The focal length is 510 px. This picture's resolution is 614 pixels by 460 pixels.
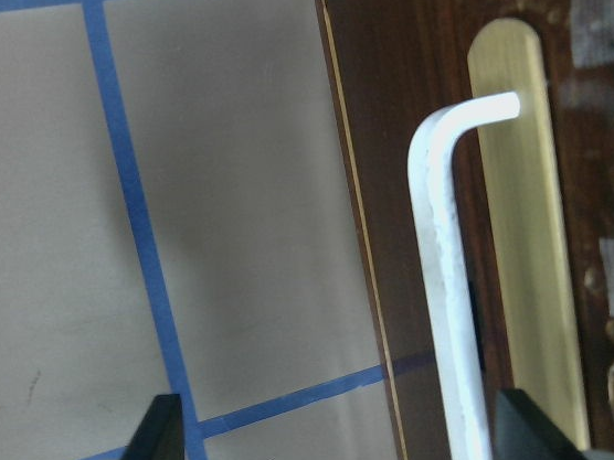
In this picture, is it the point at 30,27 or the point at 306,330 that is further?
the point at 306,330

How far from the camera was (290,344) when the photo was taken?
0.986 feet

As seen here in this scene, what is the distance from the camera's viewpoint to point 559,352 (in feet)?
0.51

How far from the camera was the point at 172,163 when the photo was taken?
10.79 inches

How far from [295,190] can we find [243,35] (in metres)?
0.09

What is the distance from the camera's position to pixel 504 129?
15.6 centimetres

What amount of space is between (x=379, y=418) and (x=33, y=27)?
0.959 ft

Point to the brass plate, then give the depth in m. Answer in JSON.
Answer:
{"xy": [525, 230], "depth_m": 0.158}

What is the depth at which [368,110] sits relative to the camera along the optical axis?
0.26 meters

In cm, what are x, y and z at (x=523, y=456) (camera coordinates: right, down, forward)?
(5.4, 5.6, 12.9)

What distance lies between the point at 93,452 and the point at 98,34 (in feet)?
0.72

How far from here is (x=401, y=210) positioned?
0.25 m

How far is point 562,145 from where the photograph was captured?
140 millimetres

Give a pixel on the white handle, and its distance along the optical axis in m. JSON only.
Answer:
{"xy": [440, 282], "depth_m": 0.151}

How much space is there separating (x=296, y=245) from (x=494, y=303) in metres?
0.14

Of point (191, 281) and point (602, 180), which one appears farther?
point (191, 281)

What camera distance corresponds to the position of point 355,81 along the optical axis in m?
0.26

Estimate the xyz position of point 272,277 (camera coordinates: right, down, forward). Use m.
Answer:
(-0.020, 0.027, 0.294)

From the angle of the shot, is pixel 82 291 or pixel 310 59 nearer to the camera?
pixel 82 291
